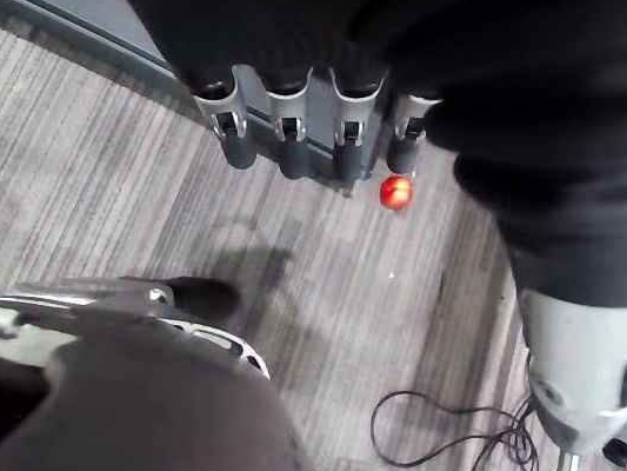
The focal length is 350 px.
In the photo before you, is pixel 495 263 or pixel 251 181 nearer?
pixel 251 181

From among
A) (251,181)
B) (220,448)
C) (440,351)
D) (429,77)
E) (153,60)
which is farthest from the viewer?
(440,351)

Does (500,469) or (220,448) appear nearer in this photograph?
(220,448)

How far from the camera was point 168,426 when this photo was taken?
108mm

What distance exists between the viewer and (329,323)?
625 millimetres

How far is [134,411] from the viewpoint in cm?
10.9

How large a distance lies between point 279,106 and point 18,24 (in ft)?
1.910

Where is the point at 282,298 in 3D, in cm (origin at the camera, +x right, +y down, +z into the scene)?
(-5.0, 10.7, 60.7)

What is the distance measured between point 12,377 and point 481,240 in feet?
2.510

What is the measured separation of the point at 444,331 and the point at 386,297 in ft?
0.473

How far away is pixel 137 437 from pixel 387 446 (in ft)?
2.141

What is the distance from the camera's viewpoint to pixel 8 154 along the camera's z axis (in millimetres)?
509

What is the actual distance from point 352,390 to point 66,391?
58.1cm

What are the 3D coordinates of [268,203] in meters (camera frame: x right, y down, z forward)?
(-0.073, -0.054, 0.617)

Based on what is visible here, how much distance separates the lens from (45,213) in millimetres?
515

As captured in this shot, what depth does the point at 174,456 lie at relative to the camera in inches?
3.84

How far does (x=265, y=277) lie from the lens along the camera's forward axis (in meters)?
0.602

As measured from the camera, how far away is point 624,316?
72 mm

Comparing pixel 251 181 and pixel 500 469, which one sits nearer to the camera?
pixel 251 181

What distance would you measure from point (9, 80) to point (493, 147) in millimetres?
657

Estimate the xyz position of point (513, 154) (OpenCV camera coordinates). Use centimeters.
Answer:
(3.4, -1.4, 6.1)

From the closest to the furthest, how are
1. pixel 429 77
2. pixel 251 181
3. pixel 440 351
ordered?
pixel 429 77
pixel 251 181
pixel 440 351

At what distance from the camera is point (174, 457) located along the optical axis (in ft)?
0.319
